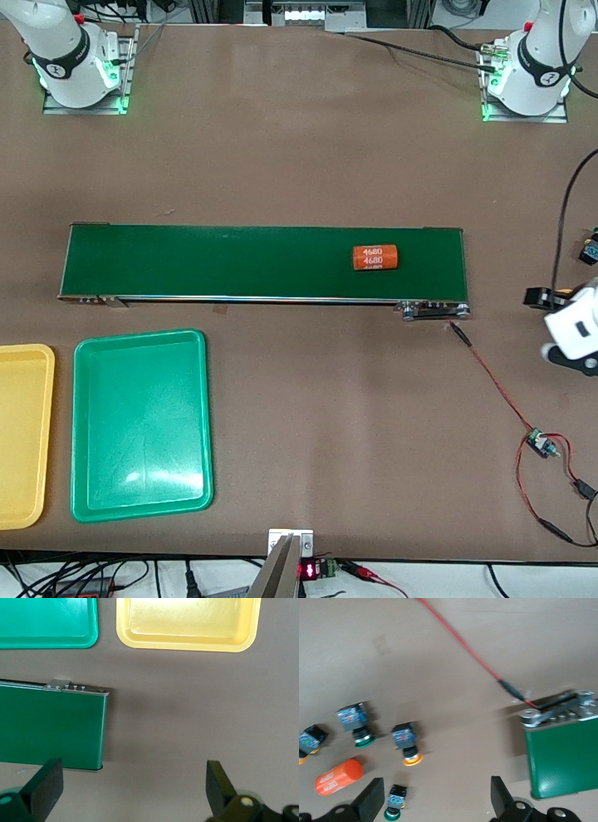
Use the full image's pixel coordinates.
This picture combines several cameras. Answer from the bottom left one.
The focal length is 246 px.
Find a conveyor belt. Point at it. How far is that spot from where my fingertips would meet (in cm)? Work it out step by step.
Where the fingertips would meet: at (136, 766), depth ~ 16.4 cm
Conveyor belt: at (25, 722), depth ~ 44.0 cm
Ahead = object depth - fingertip depth = 44.0 - 16.4 = 27.6 cm
Right of the fingertips ~ -22.0 cm
Down from the fingertips ~ 2.4 cm
Distance = sqrt(ahead**2 + right**2 + down**2) = sqrt(27.6**2 + (-22.0)**2 + 2.4**2) = 35.4 cm
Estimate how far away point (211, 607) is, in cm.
47.5
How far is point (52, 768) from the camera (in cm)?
13.5
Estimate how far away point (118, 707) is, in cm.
51.3
